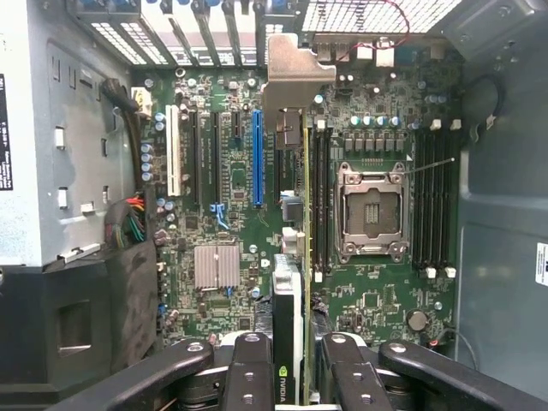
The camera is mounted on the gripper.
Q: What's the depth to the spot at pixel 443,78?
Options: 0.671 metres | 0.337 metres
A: 0.337 metres
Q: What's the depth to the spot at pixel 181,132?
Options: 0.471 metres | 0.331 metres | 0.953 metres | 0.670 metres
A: 0.331 metres
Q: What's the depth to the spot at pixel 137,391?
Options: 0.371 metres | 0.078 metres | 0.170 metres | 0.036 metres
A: 0.078 metres
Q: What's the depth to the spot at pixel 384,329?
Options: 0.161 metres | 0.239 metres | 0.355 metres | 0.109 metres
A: 0.355 metres
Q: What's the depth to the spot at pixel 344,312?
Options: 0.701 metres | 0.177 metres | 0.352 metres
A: 0.352 metres
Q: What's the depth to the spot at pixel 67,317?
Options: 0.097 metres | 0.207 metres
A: 0.207 metres
